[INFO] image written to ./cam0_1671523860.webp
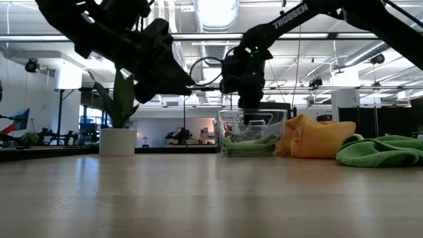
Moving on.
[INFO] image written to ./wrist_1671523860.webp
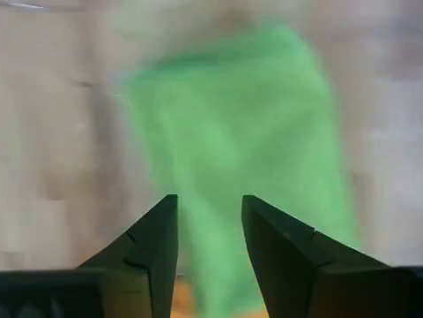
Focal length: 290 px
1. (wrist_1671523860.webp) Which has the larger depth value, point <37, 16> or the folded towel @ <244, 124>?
point <37, 16>
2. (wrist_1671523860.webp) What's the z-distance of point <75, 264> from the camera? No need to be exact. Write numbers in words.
twenty-three centimetres
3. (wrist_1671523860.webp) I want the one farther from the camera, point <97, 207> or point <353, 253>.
point <97, 207>
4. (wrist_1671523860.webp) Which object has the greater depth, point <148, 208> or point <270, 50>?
point <148, 208>
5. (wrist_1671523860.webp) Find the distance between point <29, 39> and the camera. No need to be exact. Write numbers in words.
twenty centimetres
